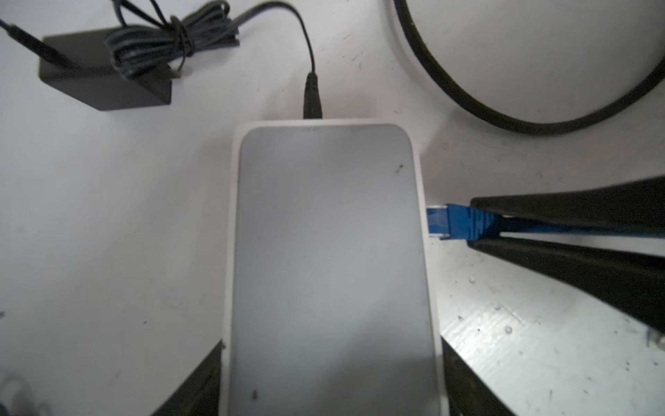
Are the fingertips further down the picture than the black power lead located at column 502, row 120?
yes
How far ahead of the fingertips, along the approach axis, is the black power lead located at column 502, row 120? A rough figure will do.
7 cm
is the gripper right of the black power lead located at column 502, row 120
no
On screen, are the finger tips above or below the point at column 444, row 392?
above
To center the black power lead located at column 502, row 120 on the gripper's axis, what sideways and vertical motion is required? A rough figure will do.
right by 9 cm and up by 7 cm
